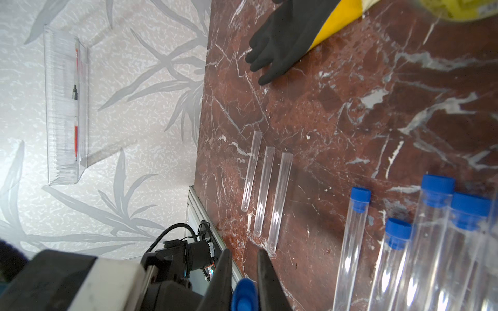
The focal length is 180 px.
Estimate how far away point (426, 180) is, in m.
0.12
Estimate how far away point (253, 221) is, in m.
0.33
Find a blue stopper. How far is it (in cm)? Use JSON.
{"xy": [398, 228], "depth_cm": 13.7}
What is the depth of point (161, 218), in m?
0.73
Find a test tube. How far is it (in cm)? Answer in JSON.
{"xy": [270, 149], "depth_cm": 28.6}
